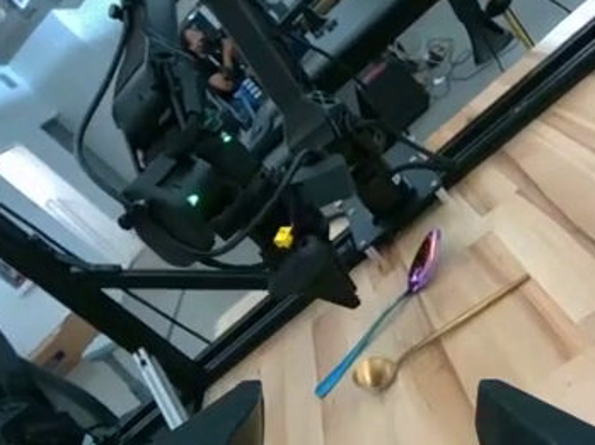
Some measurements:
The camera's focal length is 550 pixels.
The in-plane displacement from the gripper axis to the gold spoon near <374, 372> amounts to 3.2 cm to the right and 17.4 cm down.
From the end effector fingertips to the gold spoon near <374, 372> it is 38.8 cm.
